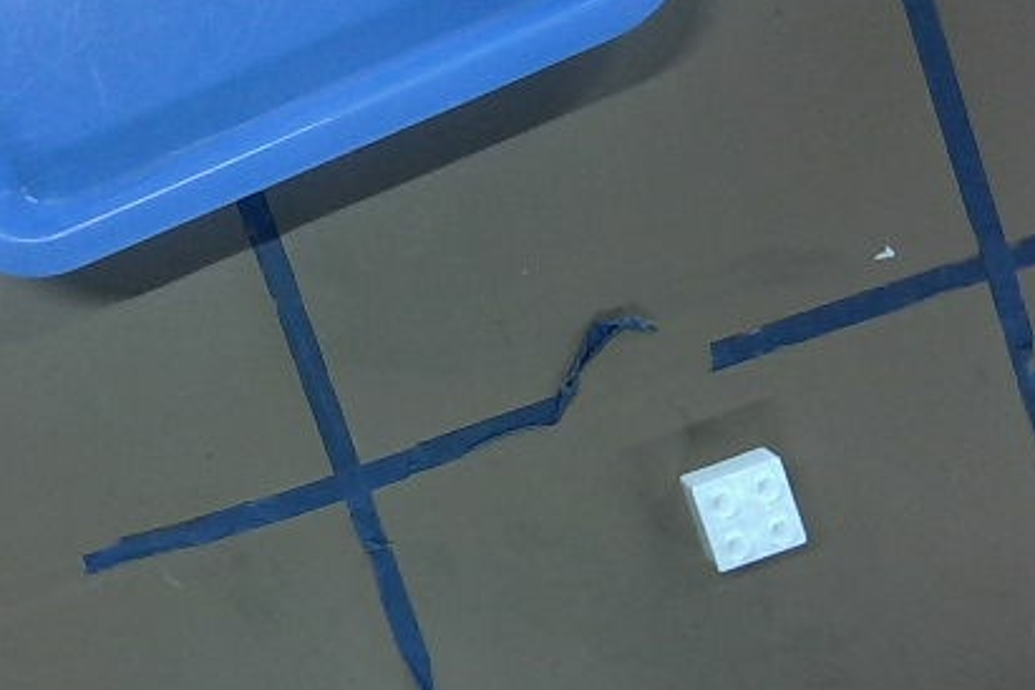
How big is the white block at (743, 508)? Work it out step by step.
Real span ≈ 3.6 cm
Edge pixels: (727, 461), (761, 558)
Apparent span = √((761 - 727)² + (558 - 461)²) = 103 px
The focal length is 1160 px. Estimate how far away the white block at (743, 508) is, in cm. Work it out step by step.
Distance = focal length × real span / apparent span = 1160 × 3.6 / 103 = 40.5 cm
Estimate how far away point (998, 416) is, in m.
0.406
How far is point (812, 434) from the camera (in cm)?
40.6
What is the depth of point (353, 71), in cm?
39.3
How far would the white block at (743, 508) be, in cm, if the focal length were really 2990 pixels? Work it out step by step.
Distance = focal length × real span / apparent span = 2990 × 3.6 / 103 = 104.5 cm
